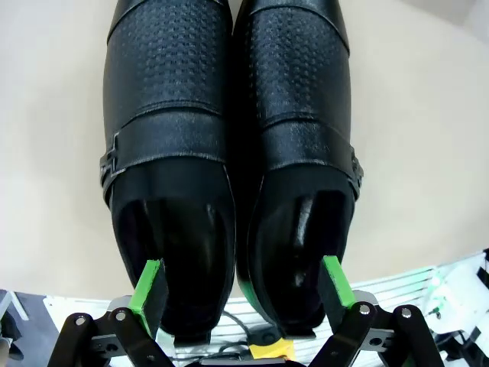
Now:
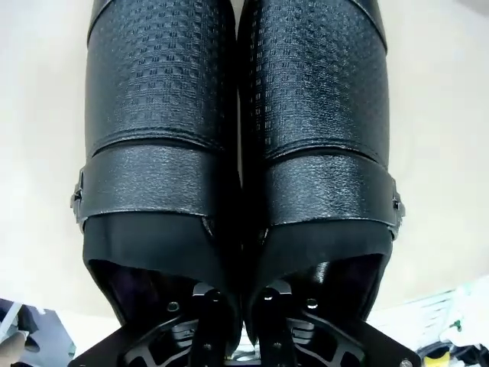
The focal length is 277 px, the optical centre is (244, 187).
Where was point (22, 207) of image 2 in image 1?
[29, 188]
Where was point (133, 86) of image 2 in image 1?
[157, 72]
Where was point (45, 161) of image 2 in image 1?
[56, 144]
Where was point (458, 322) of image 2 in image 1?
[436, 309]
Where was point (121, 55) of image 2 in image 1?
[144, 49]
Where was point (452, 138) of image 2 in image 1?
[416, 127]
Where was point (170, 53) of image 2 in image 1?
[184, 49]
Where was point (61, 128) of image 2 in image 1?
[75, 113]
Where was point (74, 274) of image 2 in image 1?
[76, 253]
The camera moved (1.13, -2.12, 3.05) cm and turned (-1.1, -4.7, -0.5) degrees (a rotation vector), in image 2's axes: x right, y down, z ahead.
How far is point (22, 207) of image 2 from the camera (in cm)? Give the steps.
Match in image 1: (29, 188)
Lens distortion: too large to triangulate
Depth by eye ≈ 17.9 cm
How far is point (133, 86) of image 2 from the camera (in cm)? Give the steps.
Match in image 1: (157, 72)
Lens distortion: too large to triangulate
Depth by eye ≈ 9.5 cm
